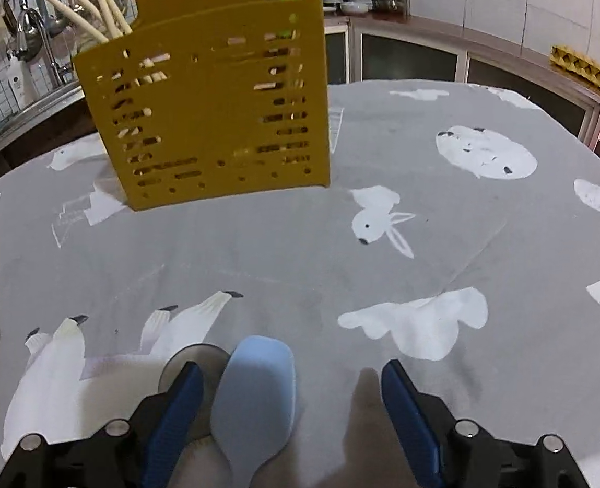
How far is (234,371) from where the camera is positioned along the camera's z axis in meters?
0.118

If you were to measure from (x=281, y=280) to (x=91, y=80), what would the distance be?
0.171 metres

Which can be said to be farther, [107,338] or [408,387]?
[107,338]

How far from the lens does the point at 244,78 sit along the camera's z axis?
0.554 ft

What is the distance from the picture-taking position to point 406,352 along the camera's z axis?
5.26 inches

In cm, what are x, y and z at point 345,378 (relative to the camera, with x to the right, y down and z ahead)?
(2.0, 5.7, 12.8)

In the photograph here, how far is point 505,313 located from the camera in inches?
5.60

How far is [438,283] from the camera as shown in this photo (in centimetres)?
15.9

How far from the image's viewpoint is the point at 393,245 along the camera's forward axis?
0.590 ft

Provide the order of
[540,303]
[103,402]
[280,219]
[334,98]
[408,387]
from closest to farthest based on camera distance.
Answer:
[408,387] < [103,402] < [540,303] < [280,219] < [334,98]

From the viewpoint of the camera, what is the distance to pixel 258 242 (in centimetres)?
18.8

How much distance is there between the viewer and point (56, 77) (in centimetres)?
90.8

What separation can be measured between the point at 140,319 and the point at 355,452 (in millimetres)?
126

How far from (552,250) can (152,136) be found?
27.7 cm

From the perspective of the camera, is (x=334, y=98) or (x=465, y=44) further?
(x=465, y=44)

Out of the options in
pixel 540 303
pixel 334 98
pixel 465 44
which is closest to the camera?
pixel 540 303

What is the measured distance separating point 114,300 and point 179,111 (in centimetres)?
12.0

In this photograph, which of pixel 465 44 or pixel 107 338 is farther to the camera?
pixel 465 44

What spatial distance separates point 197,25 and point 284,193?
12.5cm

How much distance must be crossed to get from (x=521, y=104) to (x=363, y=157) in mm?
335

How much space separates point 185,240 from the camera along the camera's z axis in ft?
0.638

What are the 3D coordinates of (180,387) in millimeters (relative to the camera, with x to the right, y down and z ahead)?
(-39, 46, 92)

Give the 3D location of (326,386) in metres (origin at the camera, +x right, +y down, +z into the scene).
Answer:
(0.012, 0.059, 0.126)
